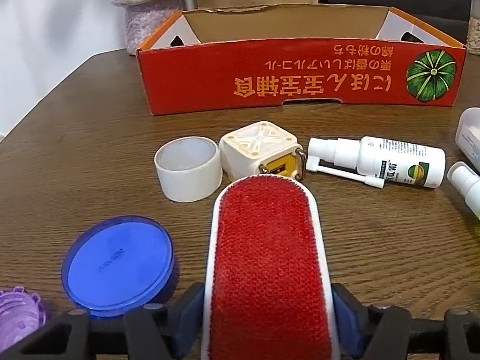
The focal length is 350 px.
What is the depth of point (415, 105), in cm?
33.4
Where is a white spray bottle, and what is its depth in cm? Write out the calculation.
Position in the image: (383, 162)
Endpoints: (371, 186), (380, 137)
Span in the image = sqrt((380 - 371)^2 + (186 - 137)^2) = 50 px
Physical span: about 3.4 cm
Distance from the camera = focal length * physical span / span in the image = 350 * 3.4 / 50 = 23.8 cm
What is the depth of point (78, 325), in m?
0.081
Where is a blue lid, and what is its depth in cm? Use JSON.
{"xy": [119, 262], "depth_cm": 16.4}
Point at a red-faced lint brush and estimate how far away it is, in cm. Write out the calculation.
Position in the image: (269, 267)
Endpoints: (205, 280), (329, 280)
Span in the image = 329 - 205 = 124 px
Physical span: about 5.1 cm
Distance from the camera = focal length * physical span / span in the image = 350 * 5.1 / 124 = 14.4 cm
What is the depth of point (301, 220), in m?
0.161
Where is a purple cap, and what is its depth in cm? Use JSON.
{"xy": [6, 326], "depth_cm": 12.8}
